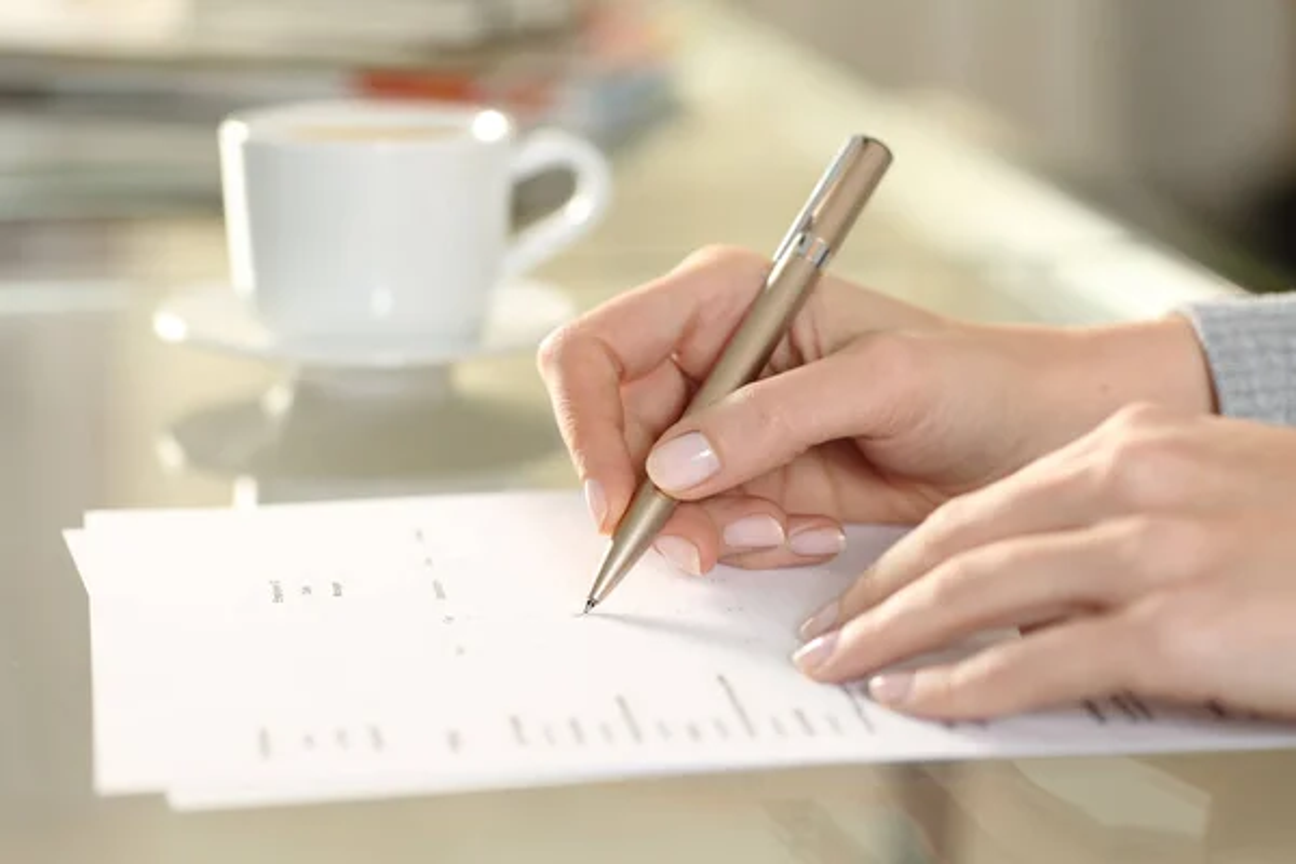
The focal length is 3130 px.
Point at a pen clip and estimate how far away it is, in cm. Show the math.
Location: (817, 197)
Opposite edges: (776, 260), (858, 137)
Apparent size = √((858 − 776)² + (260 − 137)²) = 148 px
Actual size ≈ 3.8 cm
Distance = focal length × actual size ÷ apparent size = 3130 × 3.8 ÷ 148 = 80.4 cm
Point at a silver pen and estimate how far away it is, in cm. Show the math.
Location: (759, 331)
Opposite edges: (586, 608), (875, 141)
Apparent size = √((875 − 586)² + (608 − 141)²) = 549 px
Actual size ≈ 14.2 cm
Distance = focal length × actual size ÷ apparent size = 3130 × 14.2 ÷ 549 = 81.0 cm
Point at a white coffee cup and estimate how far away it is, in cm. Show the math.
Location: (389, 214)
Opposite edges: (230, 227), (610, 197)
Apparent size = √((610 − 230)² + (227 − 197)²) = 381 px
Actual size ≈ 11.6 cm
Distance = focal length × actual size ÷ apparent size = 3130 × 11.6 ÷ 381 = 95.3 cm
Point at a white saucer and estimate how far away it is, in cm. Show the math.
Location: (413, 351)
Opposite edges: (154, 329), (573, 312)
Apparent size = √((573 − 154)² + (329 − 312)²) = 419 px
Actual size ≈ 12.9 cm
Distance = focal length × actual size ÷ apparent size = 3130 × 12.9 ÷ 419 = 96.4 cm
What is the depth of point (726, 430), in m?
0.77
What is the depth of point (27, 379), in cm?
95.1
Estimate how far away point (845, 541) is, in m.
0.80
